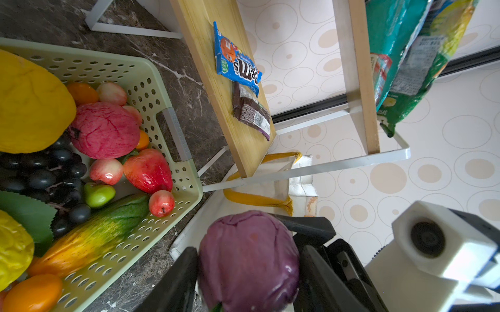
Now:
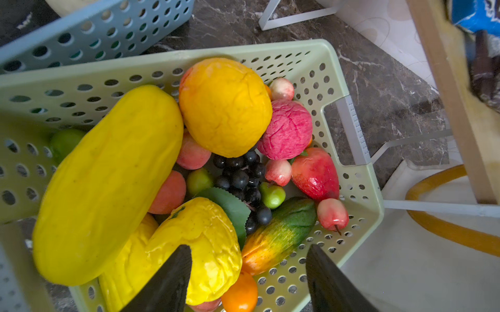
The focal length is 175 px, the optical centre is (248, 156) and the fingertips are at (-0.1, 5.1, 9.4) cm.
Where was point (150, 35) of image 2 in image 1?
out of view
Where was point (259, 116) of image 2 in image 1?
[51, 113]
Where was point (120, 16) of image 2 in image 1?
out of view
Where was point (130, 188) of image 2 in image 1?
out of view
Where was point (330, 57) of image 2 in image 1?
[153, 74]
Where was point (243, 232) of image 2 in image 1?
[47, 234]
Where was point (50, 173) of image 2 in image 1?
out of view
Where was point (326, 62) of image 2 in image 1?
[151, 77]
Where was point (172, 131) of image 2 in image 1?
out of view
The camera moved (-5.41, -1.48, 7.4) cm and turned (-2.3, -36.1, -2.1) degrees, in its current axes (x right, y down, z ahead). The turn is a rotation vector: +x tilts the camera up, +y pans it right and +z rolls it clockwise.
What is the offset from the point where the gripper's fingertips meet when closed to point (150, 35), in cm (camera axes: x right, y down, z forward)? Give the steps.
In image 1: out of view, so can't triangulate
Depth ~ 17.7 cm
Right of the camera ~ -9.9 cm
Down from the camera ~ -11.5 cm
From the fingertips = (right, down, depth) - fingertips = (-9.9, -11.5, 17.7) - (-0.1, 5.1, 9.4) = (-9.8, -16.6, 8.3) cm
Would the fingertips close on that exact spot? no
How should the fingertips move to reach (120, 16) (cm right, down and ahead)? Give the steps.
In image 1: out of view, so can't triangulate
Depth ~ 13.1 cm
Right of the camera ~ -9.6 cm
Down from the camera ~ -9.8 cm
From the fingertips = (right, down, depth) - fingertips = (-9.6, -9.8, 13.1) - (-0.1, 5.1, 9.4) = (-9.5, -14.9, 3.7) cm
Would the fingertips close on that exact spot? no
